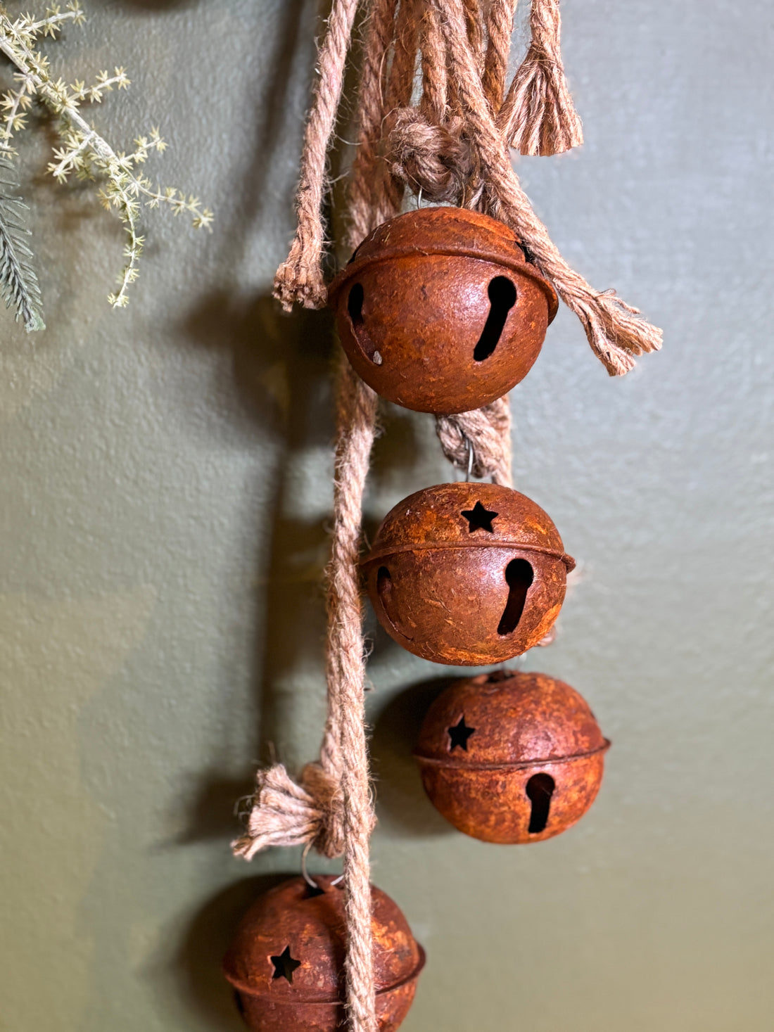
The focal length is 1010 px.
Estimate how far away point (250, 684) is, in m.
0.348
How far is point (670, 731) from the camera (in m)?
0.369
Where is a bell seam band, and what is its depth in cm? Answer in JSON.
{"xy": [446, 253], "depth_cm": 26.2}
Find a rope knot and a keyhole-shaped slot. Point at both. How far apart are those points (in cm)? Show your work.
Rope knot: at (294, 812), depth ≈ 30.9 cm
Keyhole-shaped slot: at (495, 316), depth ≈ 27.6 cm
Offset in the image plane ≈ 15.7 cm
Depth offset = 30.9 − 27.6 = 3.3 cm
Distance = √(offset in the image plane² + depth offset²) = √(15.7² + 3.3²) = 16.0 cm
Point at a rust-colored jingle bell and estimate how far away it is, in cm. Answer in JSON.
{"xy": [442, 311], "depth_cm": 26.1}
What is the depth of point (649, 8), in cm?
34.8
